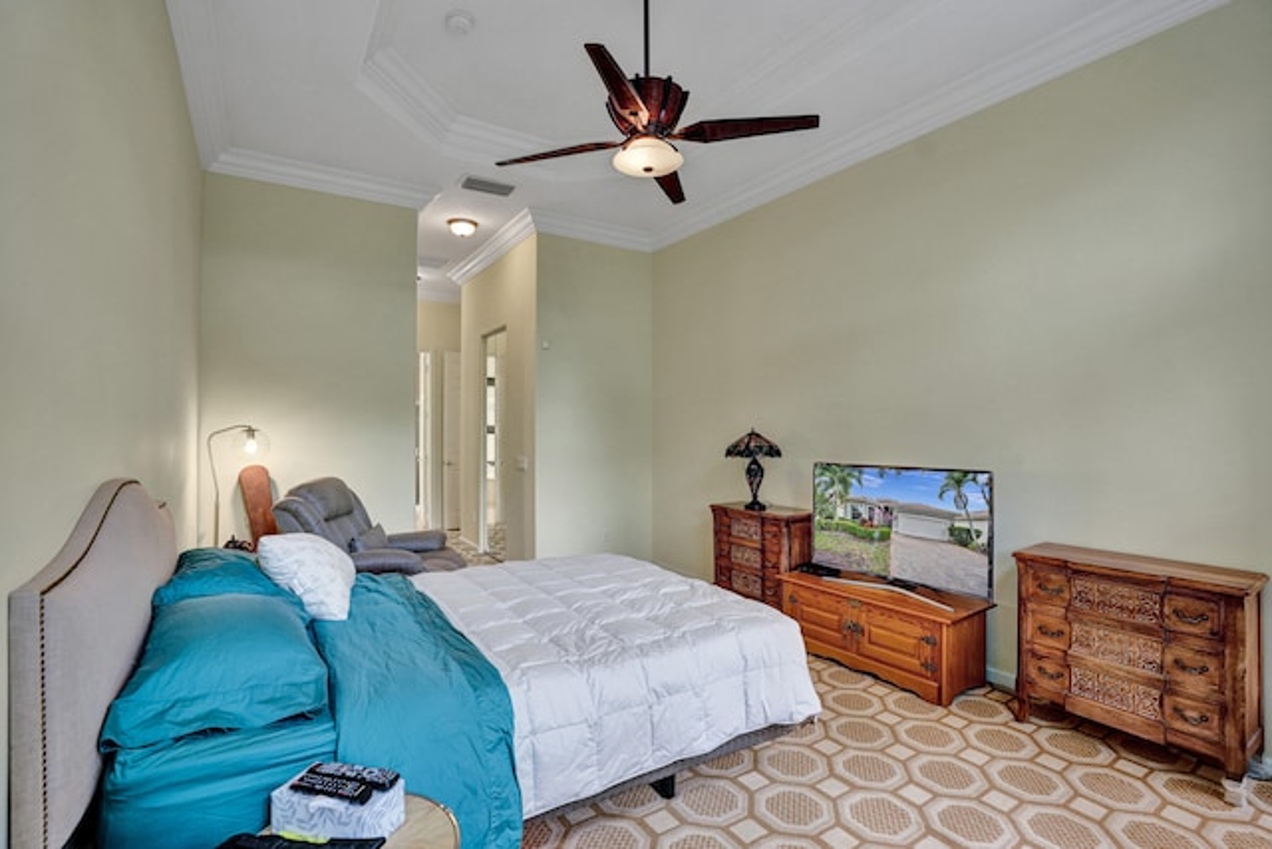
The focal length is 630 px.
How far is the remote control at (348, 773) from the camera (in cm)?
139.5
